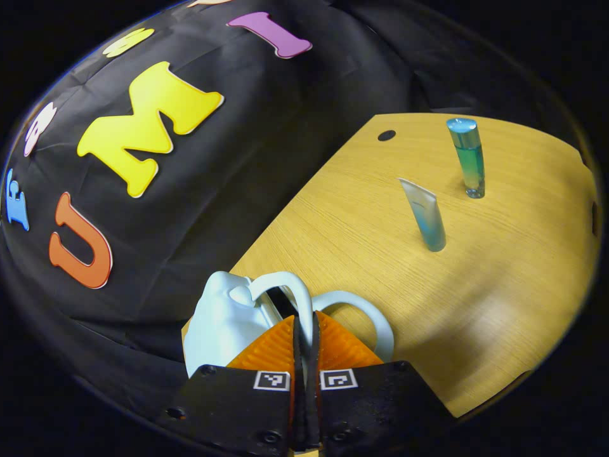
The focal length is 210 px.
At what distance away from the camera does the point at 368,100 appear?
493 mm

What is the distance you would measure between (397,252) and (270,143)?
0.374 m

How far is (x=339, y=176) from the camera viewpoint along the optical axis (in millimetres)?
421

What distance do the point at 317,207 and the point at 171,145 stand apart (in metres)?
0.350

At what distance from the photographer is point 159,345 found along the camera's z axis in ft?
1.652

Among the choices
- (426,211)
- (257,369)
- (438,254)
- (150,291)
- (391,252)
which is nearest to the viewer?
(257,369)

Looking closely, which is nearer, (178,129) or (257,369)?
(257,369)

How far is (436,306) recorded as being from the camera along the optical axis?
16.0 centimetres

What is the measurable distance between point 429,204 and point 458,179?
0.503ft

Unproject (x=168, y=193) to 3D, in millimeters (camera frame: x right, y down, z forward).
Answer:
(-296, -86, 360)

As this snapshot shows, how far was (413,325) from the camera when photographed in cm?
16.4

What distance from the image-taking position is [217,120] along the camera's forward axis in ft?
1.117

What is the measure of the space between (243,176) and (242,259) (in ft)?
0.755

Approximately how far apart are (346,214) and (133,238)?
19.33 inches

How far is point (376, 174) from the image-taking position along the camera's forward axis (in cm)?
34.5

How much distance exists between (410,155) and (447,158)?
0.255 ft

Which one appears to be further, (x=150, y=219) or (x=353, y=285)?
(x=150, y=219)

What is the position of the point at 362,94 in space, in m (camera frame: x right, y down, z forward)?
(0.179, -0.478, 0.477)

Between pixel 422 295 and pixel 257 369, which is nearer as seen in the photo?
pixel 257 369

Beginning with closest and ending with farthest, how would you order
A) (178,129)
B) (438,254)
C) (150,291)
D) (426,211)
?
(426,211), (438,254), (178,129), (150,291)

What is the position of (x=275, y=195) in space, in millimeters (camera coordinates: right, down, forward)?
(-73, -92, 490)

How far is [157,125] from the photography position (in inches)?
11.27

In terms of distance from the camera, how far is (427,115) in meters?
0.345
